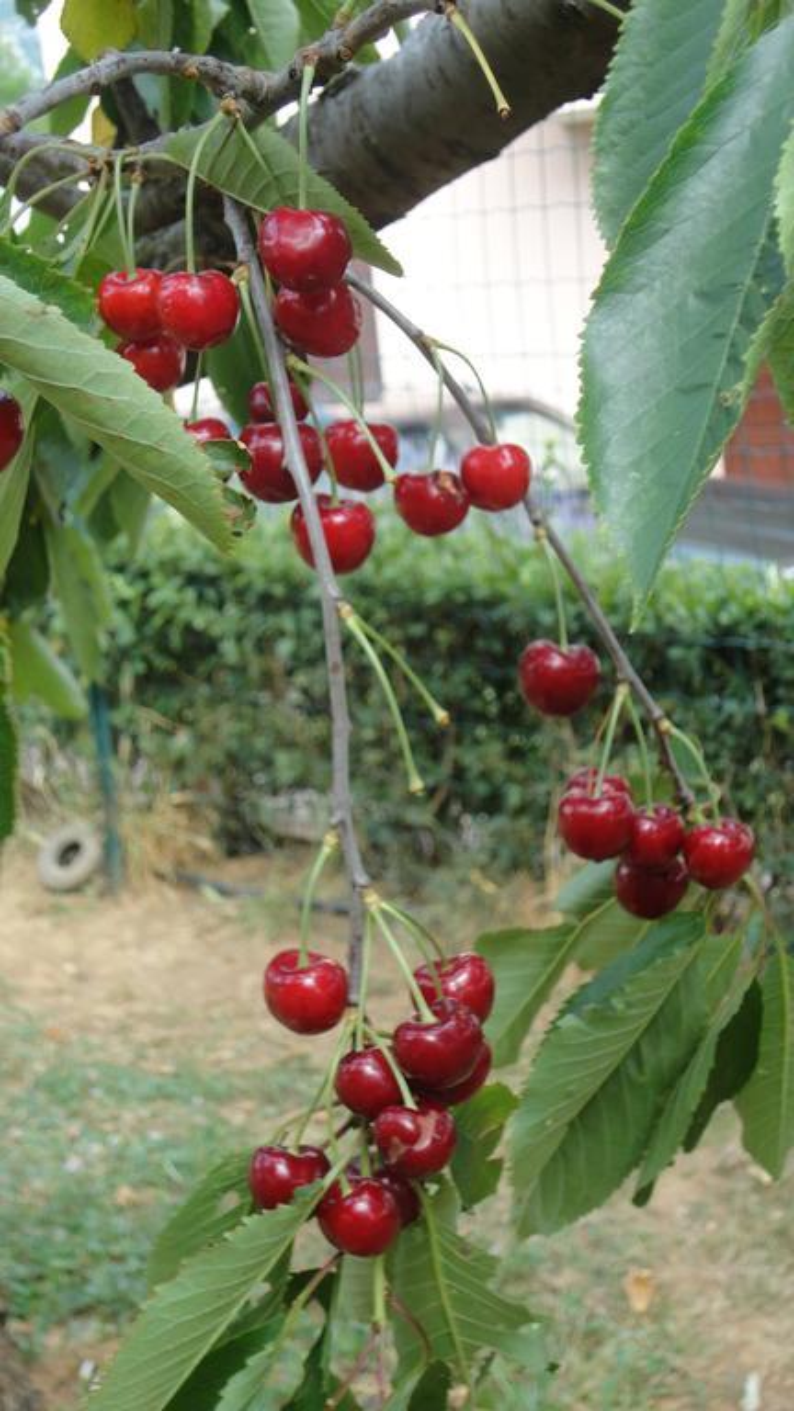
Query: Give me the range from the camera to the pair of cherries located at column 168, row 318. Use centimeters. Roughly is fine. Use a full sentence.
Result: The camera sees the pair of cherries located at column 168, row 318 at a depth of 69 cm.
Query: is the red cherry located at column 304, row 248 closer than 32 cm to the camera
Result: no
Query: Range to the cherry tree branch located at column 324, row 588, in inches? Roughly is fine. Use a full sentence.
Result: The z-distance from the camera to the cherry tree branch located at column 324, row 588 is 25 in.
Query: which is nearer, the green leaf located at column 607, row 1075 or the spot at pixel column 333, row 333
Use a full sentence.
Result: Comparing the green leaf located at column 607, row 1075 with the spot at pixel column 333, row 333, the nearer to the camera is the spot at pixel column 333, row 333.
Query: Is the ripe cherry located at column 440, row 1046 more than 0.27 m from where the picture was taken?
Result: yes
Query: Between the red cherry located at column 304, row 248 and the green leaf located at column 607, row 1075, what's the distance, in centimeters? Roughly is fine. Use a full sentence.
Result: The distance separating the red cherry located at column 304, row 248 and the green leaf located at column 607, row 1075 is roughly 32 cm.
